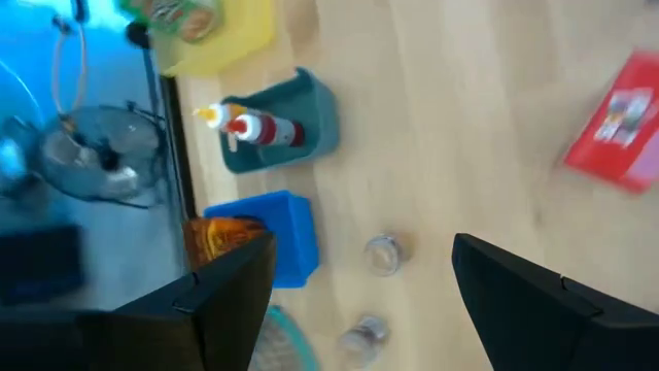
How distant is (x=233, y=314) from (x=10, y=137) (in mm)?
3699

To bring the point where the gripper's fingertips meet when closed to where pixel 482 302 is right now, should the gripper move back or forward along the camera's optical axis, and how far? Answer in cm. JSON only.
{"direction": "back", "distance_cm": 2.1}

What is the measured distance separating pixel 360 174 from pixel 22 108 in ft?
12.03

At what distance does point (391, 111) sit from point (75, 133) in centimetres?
170.9

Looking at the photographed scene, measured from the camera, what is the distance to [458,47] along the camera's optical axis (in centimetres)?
34.3

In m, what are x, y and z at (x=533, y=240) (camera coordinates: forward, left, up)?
(0.317, -0.193, -0.050)

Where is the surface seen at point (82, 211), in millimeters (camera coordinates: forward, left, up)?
(2445, 1851, -170)

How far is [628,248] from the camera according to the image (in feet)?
0.93

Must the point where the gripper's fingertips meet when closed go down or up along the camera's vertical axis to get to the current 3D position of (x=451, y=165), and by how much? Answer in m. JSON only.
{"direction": "up", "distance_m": 0.044}

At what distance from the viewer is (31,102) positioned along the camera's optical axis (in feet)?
8.96

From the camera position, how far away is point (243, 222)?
450 mm

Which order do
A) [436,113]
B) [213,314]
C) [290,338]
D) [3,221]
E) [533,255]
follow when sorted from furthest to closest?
1. [3,221]
2. [290,338]
3. [436,113]
4. [533,255]
5. [213,314]

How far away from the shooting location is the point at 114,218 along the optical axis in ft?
7.34

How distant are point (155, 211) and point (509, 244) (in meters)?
2.09

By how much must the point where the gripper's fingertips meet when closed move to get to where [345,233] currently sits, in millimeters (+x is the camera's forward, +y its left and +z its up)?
(309, -6, -37)

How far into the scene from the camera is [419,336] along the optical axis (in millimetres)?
376

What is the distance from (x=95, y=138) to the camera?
1.57 metres

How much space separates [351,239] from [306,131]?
0.15 metres

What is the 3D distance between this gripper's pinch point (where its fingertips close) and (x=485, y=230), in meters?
0.27

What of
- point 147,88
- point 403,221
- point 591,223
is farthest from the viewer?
point 147,88

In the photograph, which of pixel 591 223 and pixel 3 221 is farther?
pixel 3 221

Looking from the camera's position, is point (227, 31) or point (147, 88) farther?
point (147, 88)

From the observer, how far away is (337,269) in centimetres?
42.6

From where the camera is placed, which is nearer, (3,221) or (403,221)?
(403,221)

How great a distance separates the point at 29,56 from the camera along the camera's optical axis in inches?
106.71

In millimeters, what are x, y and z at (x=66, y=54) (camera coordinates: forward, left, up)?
(2448, 1976, 1000)

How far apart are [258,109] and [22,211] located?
139.81 inches
